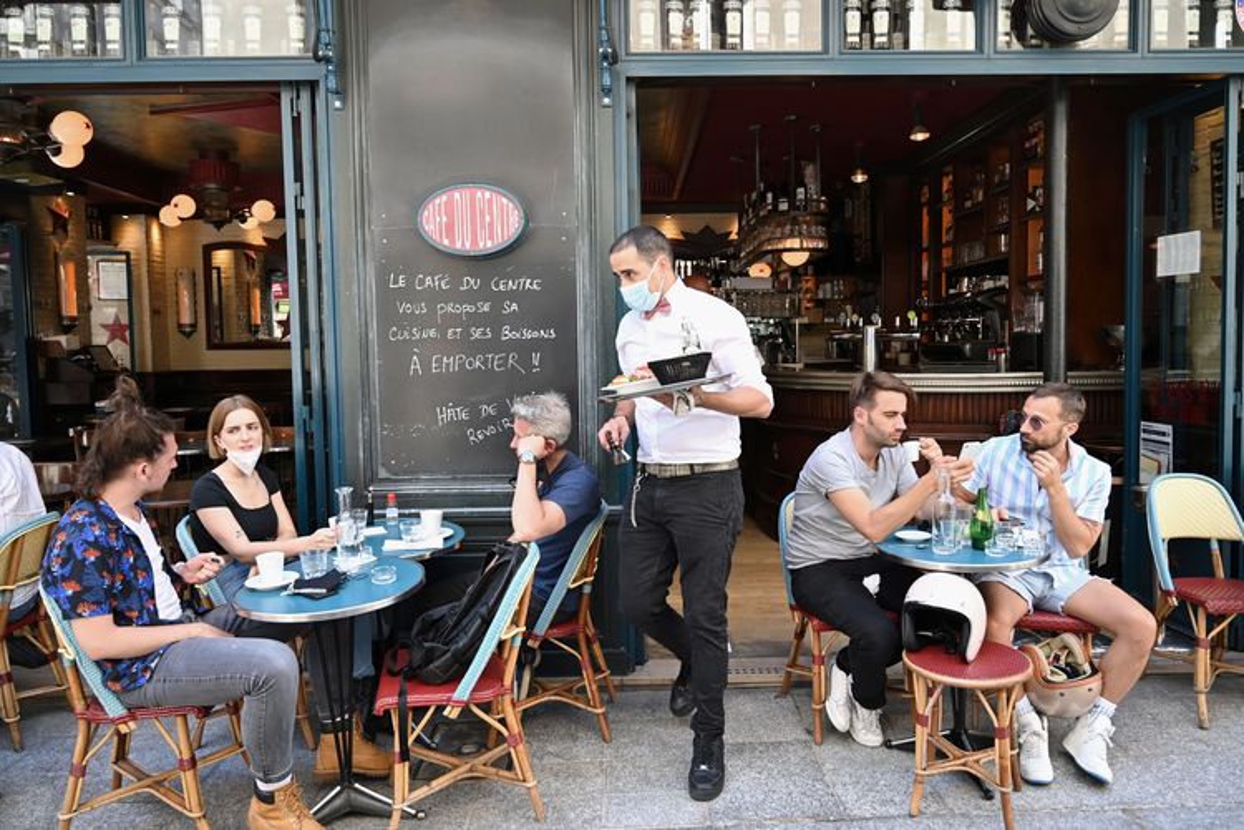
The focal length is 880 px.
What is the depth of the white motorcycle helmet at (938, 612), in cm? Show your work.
Opposite edges: (964, 577), (965, 662)
True size ≈ 28.1 cm
Apparent size = √((965 - 964)² + (662 - 577)²) = 85 px
Distance = focal length · true size / apparent size = 880 · 28.1 / 85 = 290.9 cm
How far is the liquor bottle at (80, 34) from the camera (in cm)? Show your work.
Opposite edges: (79, 4), (83, 57)
True size ≈ 23.4 cm
Apparent size = √((83 - 79)² + (57 - 4)²) = 53 px
Distance = focal length · true size / apparent size = 880 · 23.4 / 53 = 388.5 cm
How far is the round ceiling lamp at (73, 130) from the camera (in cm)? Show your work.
Opposite edges: (48, 128), (93, 128)
True size ≈ 30.1 cm
Apparent size = 93 - 48 = 45 px
Distance = focal length · true size / apparent size = 880 · 30.1 / 45 = 588.6 cm
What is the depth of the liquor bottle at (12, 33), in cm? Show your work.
Opposite edges: (13, 0), (13, 59)
True size ≈ 26.6 cm
Apparent size = 59 - 0 = 59 px
Distance = focal length · true size / apparent size = 880 · 26.6 / 59 = 396.7 cm
